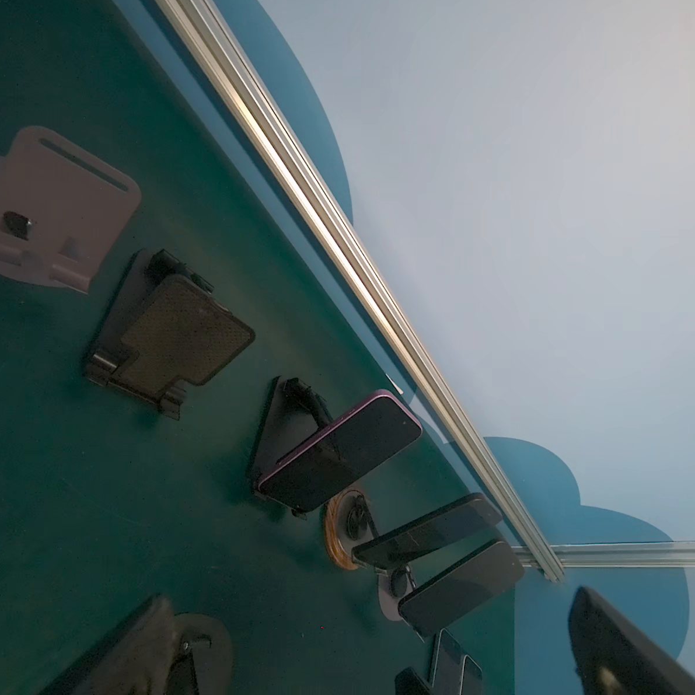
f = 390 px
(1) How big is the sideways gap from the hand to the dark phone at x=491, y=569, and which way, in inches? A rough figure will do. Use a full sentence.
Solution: The lateral move that lines the hand up with the dark phone at x=491, y=569 is 6 inches to the right.
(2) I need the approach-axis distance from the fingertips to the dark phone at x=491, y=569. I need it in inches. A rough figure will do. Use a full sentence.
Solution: The approach depth from the fingertips to the dark phone at x=491, y=569 is about 10 inches.
